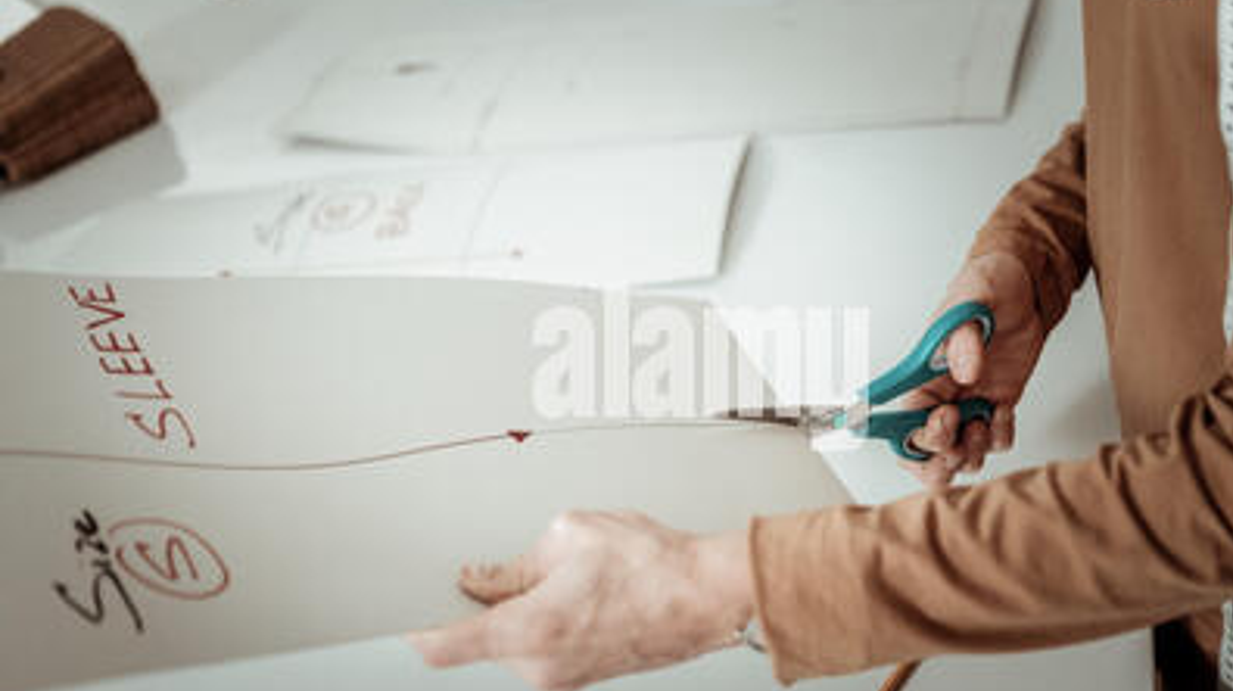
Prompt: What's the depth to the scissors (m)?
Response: I'd estimate 1.24 meters.

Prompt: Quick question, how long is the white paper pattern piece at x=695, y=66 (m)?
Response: Best guess, 0.65 meters.

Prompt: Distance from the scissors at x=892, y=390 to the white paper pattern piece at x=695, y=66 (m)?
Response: That's roughly 0.63 meters.

